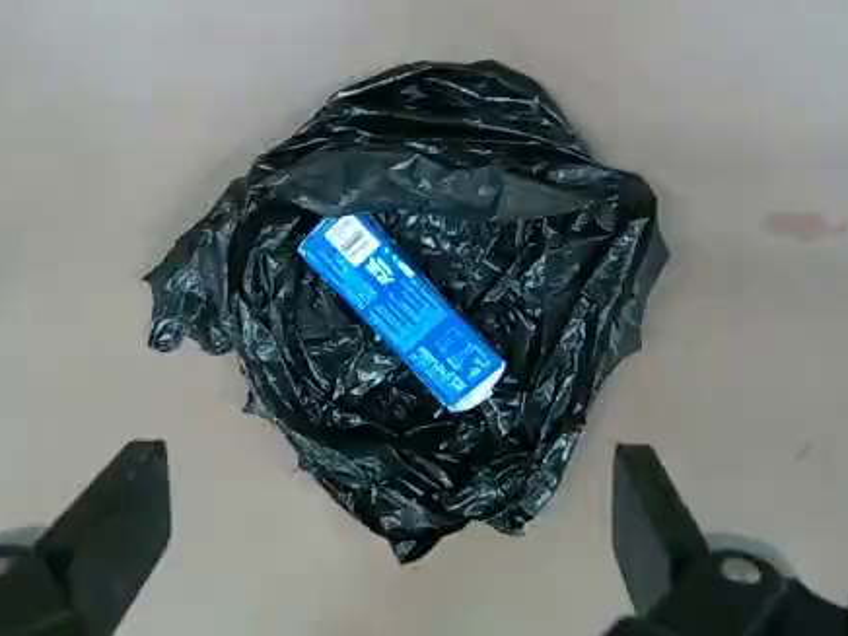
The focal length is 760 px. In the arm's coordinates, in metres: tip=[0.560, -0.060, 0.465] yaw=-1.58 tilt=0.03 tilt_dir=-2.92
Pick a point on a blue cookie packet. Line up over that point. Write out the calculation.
Blue cookie packet: pixel (405, 314)
Going straight down, the gripper lands at: (427, 206)
Gap right in the picture ≈ -0.019 m
Gap up in the picture ≈ -0.093 m
Picture right, in the arm's axes = (cos(yaw), sin(yaw)) = (cos(-1.58), sin(-1.58)) = (-0.009, -1.000)
Picture up, in the arm's axes = (-sin(yaw), cos(yaw)) = (1.000, -0.009)
Move = gap right * picture right + gap up * picture up = -0.019 * (-0.009, -1.000) + (-0.093) * (1.000, -0.009) = (-0.093, 0.020) m
New position = tip + move = (0.560, -0.060) + (-0.093, 0.020) = (0.467, -0.040) m
Distance to move = sqrt((-0.093)^2 + 0.020^2) = 0.095 m
Lined up already (within 0.02 m)? 0.095 >= 0.02, so no
